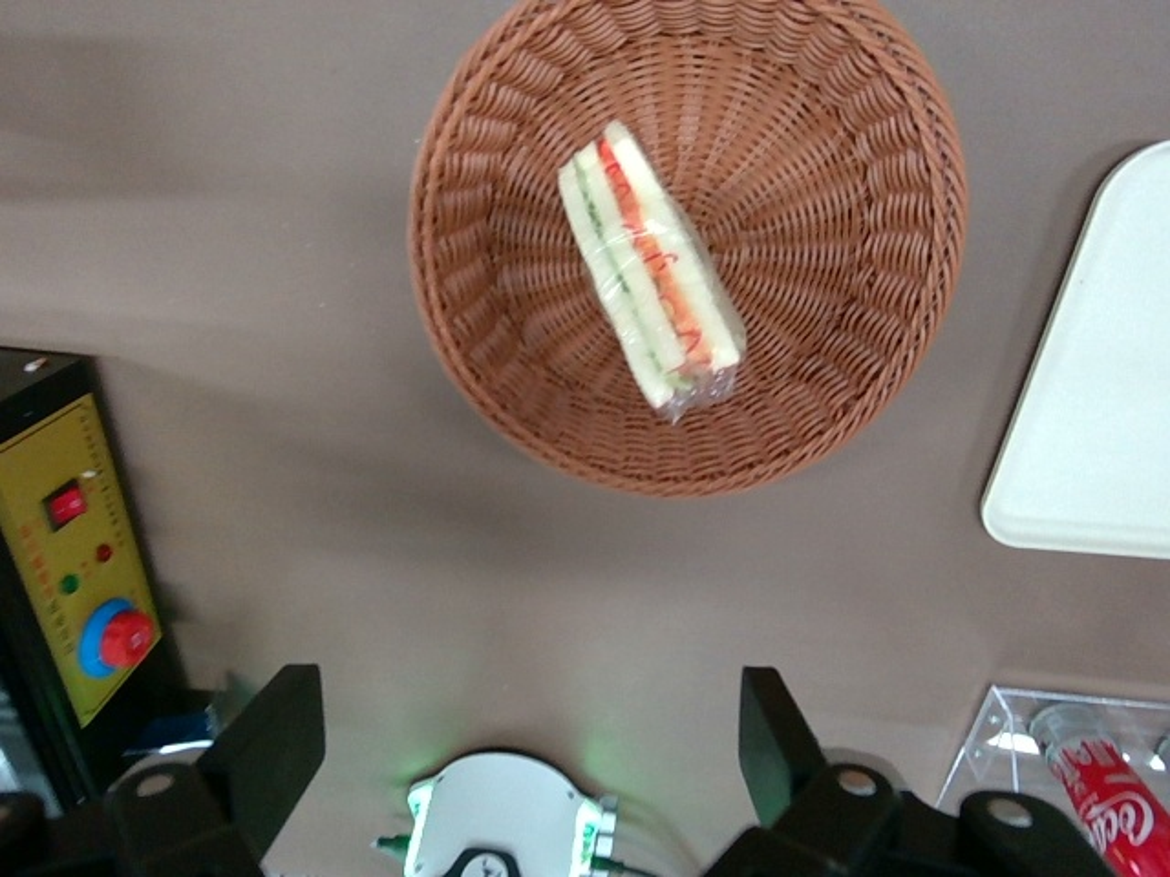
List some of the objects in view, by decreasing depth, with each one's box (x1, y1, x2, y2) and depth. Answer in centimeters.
yellow black control box: [0, 349, 185, 808], 50.6 cm
red soda bottle: [1029, 703, 1170, 877], 48.7 cm
white tray: [982, 143, 1170, 557], 47.4 cm
brown wicker basket: [411, 0, 965, 497], 38.2 cm
wrapped sandwich: [558, 122, 746, 422], 33.4 cm

